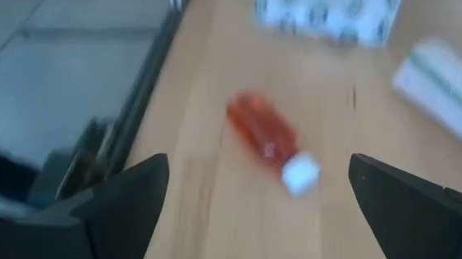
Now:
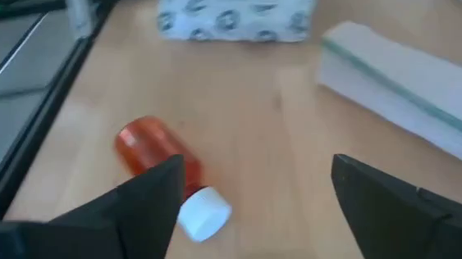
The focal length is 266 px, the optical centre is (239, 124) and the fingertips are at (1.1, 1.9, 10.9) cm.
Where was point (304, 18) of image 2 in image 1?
[387, 26]
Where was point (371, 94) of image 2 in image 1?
[446, 108]
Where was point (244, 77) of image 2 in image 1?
[326, 70]
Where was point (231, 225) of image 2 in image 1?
[317, 185]
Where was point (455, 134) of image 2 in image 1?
out of view
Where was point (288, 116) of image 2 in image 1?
[364, 111]
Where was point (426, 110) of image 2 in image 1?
out of view
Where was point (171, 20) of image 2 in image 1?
[266, 7]
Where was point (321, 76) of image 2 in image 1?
[400, 84]
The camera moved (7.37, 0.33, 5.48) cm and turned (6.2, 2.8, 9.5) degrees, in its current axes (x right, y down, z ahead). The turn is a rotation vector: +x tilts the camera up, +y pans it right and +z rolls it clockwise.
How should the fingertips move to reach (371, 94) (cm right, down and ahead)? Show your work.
Match in image 1: (446, 108)
Lens distortion: small
Without the rotation = (446, 108) rotated by (-6.2, -2.8, -9.5) degrees = (422, 105)
Disparity in x = 422 - 371 = 51 px
Pixels from centre = 422 - 239 = 183 px
Depth = (focal length × move right - pixels from centre × move ahead) / disparity = (266 × 7.37 - 183 × 5.48) / 51 = (1960.42 - 1002.84) / 51 = 957.58 / 51 = 18.8 cm
Right of the camera = (x - centre x) × depth / focal length = (371 - 239) × 18.8 / 266 = 9.3 cm
Down from the camera = (y - centre y) × depth / focal length = (94 - 124) × 18.8 / 266 = -2.1 cm
Offset = (right, down, depth) - fingertips = (9.3, -2.1, 18.8) - (1.1, 1.9, 10.9) = (8.2, -4.0, 7.9) cm
Would closing now pinch that exact spot? no
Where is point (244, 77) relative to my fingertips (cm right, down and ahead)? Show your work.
Match in image 1: (326, 70)
Lens distortion: small
Without the rotation = (326, 70) rotated by (-6.2, -2.8, -9.5) degrees = (303, 88)
Disparity in x = 303 - 244 = 59 px
Pixels from centre = 303 - 239 = 64 px
Depth = (focal length × move right - pixels from centre × move ahead) / disparity = (266 × 7.37 - 64 × 5.48) / 59 = (1960.42 - 350.72) / 59 = 1609.7 / 59 = 27.3 cm
Right of the camera = (x - centre x) × depth / focal length = (244 - 239) × 27.3 / 266 = 0.5 cm
Down from the camera = (y - centre y) × depth / focal length = (77 - 124) × 27.3 / 266 = -4.8 cm
Offset = (right, down, depth) - fingertips = (0.5, -4.8, 27.3) - (1.1, 1.9, 10.9) = (-0.6, -6.7, 16.4) cm
Would closing now pinch that exact spot? no
